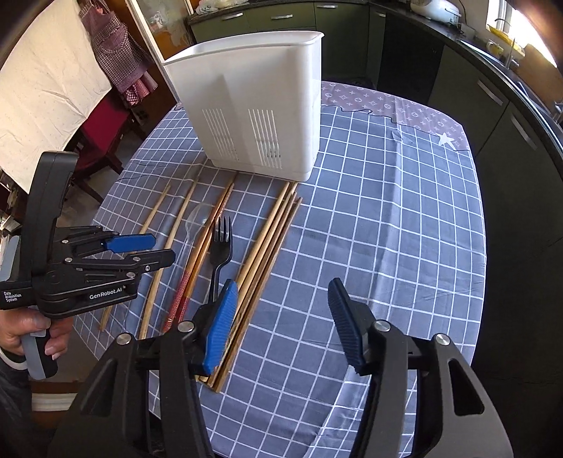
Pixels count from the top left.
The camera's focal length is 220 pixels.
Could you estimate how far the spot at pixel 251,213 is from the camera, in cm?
~24.2 centimeters
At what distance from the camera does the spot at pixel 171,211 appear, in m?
~0.260 meters
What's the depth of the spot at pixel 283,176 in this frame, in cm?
~24.1 centimeters
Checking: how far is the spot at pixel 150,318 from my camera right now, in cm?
~20.9 centimeters
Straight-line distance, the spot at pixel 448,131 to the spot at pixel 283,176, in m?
~0.304 meters
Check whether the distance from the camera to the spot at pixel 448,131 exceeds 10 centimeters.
Yes
